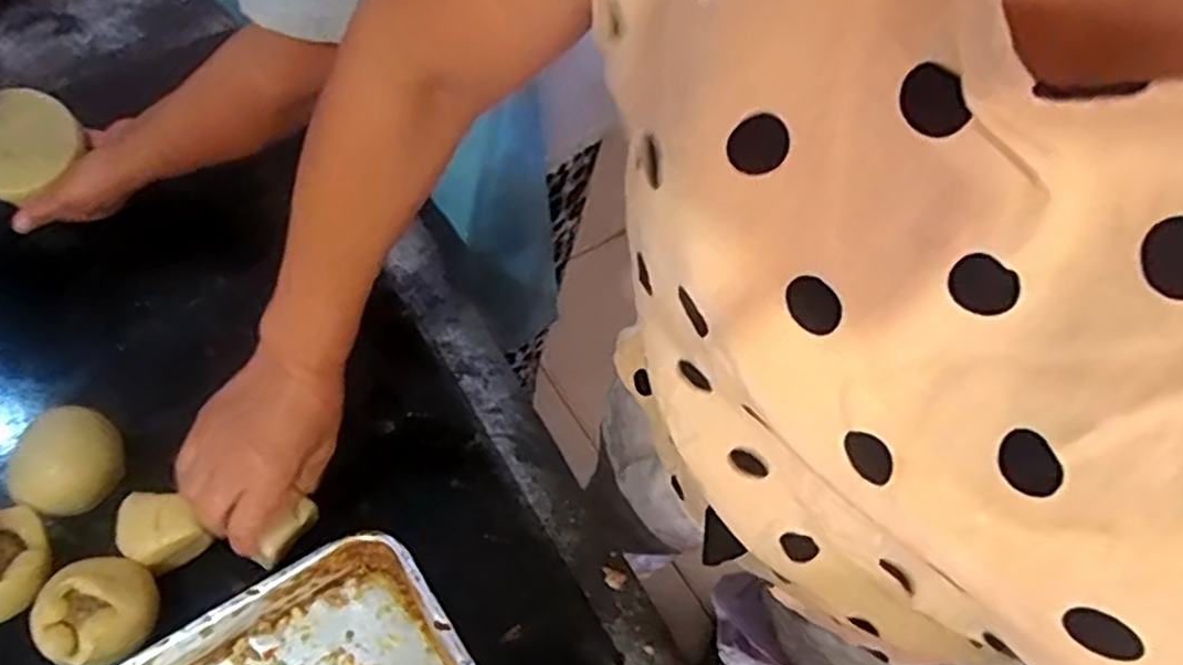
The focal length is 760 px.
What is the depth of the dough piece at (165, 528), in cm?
54.2
